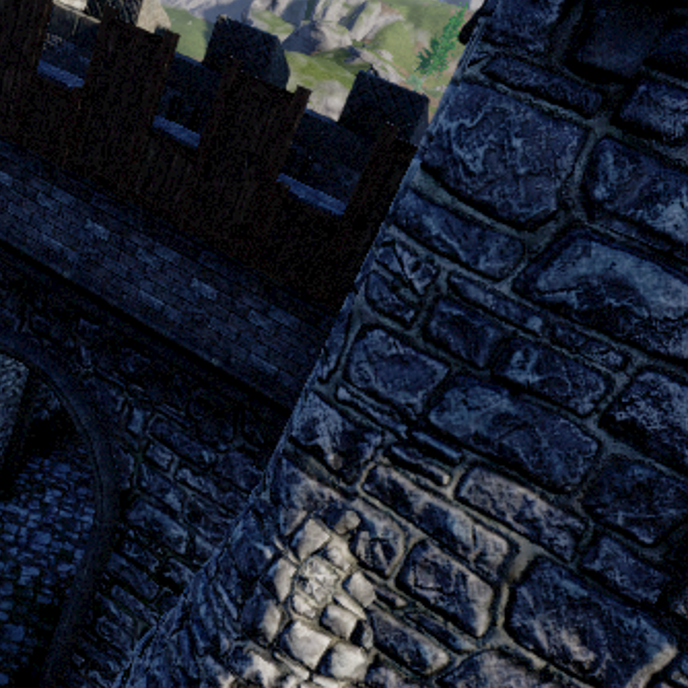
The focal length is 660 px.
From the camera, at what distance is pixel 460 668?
589 centimetres

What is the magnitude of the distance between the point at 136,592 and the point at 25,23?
917 centimetres

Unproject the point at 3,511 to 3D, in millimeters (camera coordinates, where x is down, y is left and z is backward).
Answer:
(4248, 8685, -15702)

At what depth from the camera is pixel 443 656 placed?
5.90 metres

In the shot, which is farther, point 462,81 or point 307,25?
point 307,25

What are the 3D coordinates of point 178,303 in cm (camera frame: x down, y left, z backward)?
(-57, 236, -893)

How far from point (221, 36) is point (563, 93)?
941cm

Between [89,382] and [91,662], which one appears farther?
[91,662]

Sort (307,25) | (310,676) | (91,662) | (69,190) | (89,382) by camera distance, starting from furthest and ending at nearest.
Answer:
1. (307,25)
2. (91,662)
3. (89,382)
4. (69,190)
5. (310,676)

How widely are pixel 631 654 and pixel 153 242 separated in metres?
6.88

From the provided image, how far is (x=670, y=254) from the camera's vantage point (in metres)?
4.66

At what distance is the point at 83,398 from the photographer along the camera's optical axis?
10.3 m

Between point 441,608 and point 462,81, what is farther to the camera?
point 441,608

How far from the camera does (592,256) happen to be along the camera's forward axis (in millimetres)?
4781

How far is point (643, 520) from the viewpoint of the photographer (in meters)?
5.16

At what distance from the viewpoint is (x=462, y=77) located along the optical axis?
15.7 ft

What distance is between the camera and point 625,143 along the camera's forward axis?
14.9ft

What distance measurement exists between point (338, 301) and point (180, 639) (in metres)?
4.11

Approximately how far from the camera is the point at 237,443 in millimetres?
9810

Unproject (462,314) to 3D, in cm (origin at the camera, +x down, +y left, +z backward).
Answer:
(-24, -82, -511)

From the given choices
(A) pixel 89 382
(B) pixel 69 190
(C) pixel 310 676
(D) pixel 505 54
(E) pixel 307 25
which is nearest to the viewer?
(D) pixel 505 54

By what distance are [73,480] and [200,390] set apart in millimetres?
10244

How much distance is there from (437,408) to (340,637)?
2.31 meters
